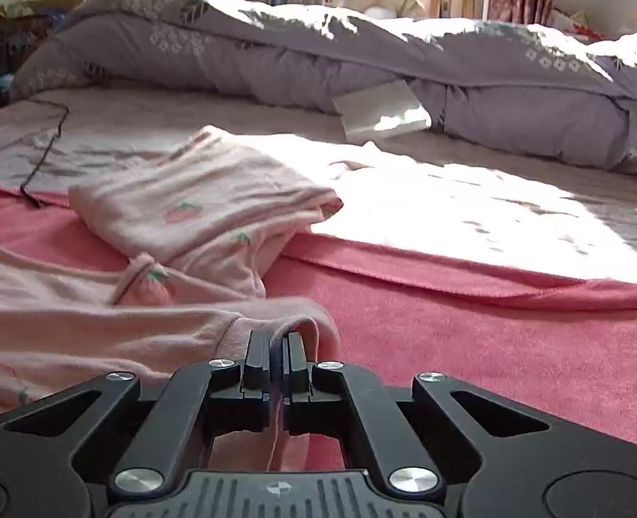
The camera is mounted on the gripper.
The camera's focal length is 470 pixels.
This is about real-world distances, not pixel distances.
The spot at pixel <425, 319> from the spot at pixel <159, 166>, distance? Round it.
About 29 centimetres
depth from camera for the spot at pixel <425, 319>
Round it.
About 32 centimetres
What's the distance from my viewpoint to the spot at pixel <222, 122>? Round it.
About 73 centimetres
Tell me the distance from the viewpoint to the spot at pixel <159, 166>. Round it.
About 43 centimetres
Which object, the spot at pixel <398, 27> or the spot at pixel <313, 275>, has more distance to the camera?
The spot at pixel <398, 27>
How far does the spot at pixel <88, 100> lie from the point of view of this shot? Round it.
About 84 centimetres
